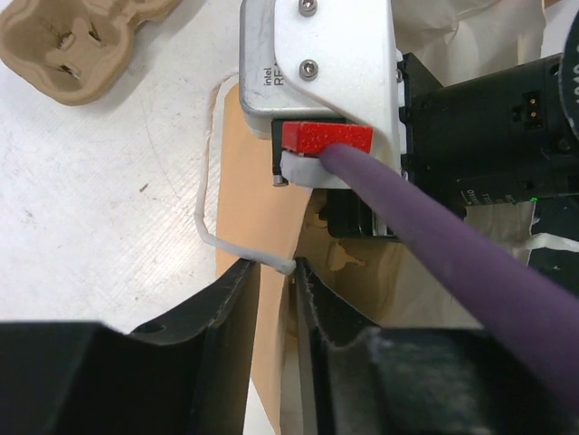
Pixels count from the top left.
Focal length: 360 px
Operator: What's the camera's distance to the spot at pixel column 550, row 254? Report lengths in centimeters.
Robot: 44.4
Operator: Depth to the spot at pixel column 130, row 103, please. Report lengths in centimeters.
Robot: 38.9
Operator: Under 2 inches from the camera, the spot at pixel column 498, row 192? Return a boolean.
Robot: False
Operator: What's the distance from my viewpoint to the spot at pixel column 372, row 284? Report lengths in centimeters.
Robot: 26.7
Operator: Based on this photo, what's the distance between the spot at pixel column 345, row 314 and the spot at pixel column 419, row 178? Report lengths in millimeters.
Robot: 96
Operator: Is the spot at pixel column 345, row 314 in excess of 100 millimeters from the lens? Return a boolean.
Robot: False
